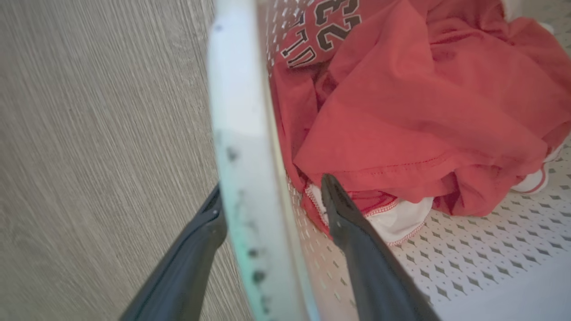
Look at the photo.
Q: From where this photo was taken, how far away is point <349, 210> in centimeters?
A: 8
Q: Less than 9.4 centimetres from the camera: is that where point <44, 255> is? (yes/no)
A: No.
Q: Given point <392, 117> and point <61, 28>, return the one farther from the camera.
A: point <61, 28>
